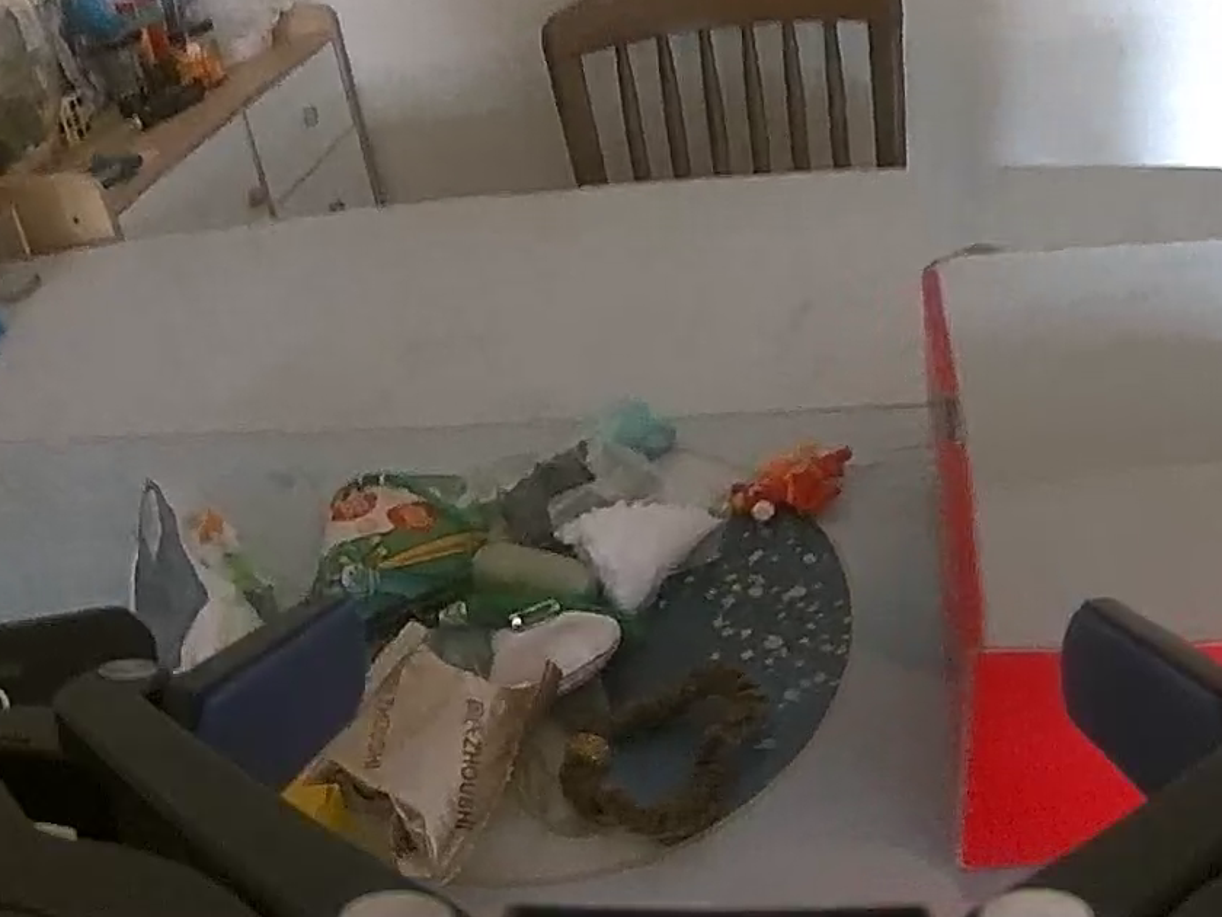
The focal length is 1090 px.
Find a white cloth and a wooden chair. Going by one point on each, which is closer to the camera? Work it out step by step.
White cloth: pixel (636, 543), depth: about 43.8 cm
Wooden chair: pixel (731, 69), depth: about 137.7 cm
Depths: 43.8 < 137.7
Answer: white cloth
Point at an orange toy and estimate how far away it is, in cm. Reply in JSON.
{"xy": [796, 478], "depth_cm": 47.5}
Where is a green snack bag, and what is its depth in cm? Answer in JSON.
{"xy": [396, 536], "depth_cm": 43.5}
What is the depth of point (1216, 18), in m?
1.33
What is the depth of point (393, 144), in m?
1.52
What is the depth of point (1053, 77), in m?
1.40
